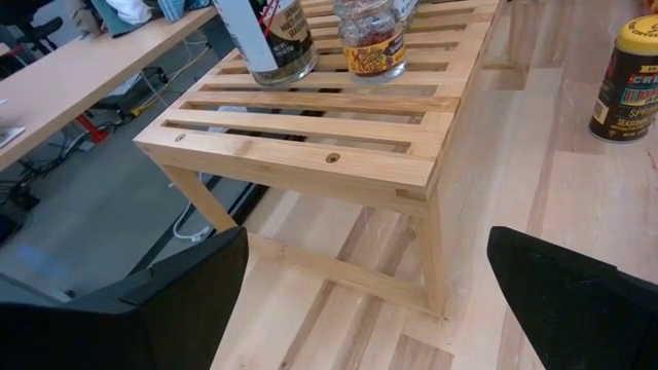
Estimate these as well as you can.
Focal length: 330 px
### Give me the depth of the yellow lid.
281 mm.

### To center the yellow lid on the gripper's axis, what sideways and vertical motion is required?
Shift it 251 mm right and 82 mm up.

